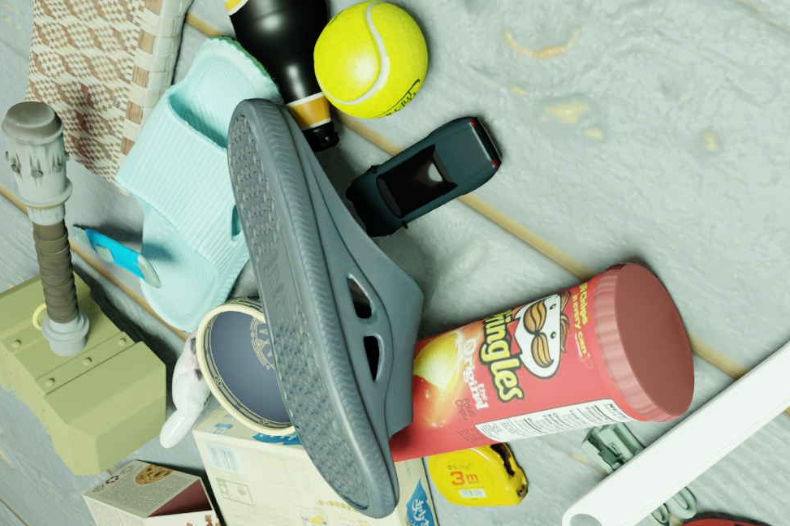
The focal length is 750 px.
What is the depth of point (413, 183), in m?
0.450
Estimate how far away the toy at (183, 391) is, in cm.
66.5
